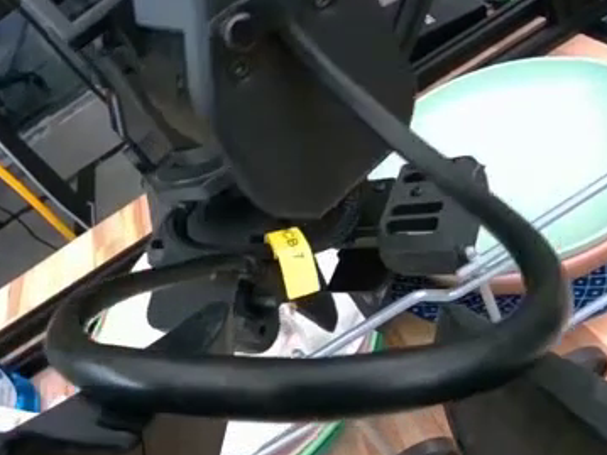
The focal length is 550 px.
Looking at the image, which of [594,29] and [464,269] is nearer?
[464,269]

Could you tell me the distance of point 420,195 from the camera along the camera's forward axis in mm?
221

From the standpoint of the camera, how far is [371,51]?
0.15 metres

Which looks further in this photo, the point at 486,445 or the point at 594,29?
the point at 594,29

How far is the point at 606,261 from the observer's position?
32.5 cm

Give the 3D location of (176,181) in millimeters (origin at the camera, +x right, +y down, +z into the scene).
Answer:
(-55, -20, 233)

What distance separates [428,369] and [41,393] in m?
0.53

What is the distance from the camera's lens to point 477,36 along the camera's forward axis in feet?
1.75

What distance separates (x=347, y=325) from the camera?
0.33 m

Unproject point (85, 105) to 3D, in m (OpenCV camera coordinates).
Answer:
(-1.205, -0.671, 2.949)

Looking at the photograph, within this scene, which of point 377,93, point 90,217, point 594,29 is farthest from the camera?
point 90,217

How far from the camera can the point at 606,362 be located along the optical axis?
314mm

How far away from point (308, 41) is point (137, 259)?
0.46 meters

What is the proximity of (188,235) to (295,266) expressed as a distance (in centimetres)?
5.2

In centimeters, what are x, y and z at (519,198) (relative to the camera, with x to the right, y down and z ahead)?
(14.5, -1.9, 37.9)

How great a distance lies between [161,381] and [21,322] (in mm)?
585

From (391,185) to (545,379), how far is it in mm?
169

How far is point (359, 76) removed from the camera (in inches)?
5.78

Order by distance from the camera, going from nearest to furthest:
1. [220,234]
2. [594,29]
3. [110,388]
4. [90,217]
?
[110,388] → [220,234] → [594,29] → [90,217]

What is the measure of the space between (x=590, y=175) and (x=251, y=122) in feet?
0.97

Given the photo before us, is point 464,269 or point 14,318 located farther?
point 14,318

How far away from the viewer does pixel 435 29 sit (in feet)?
1.82

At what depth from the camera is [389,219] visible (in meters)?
0.22
